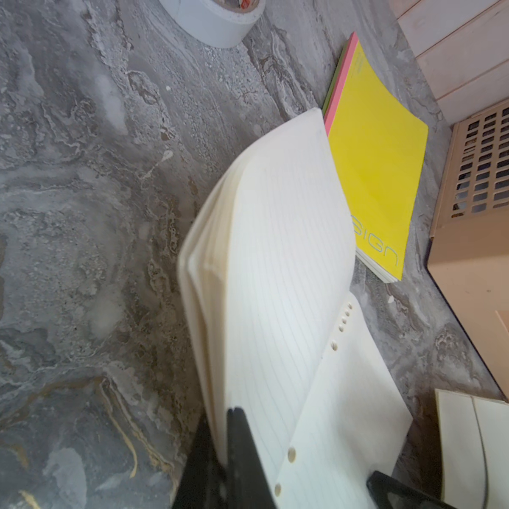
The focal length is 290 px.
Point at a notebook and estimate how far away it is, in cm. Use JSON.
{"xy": [378, 136], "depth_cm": 30.1}
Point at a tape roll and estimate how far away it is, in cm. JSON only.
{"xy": [219, 23], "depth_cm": 19.9}
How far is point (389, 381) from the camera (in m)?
0.271
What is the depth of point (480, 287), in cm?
32.7
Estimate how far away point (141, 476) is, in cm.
14.5
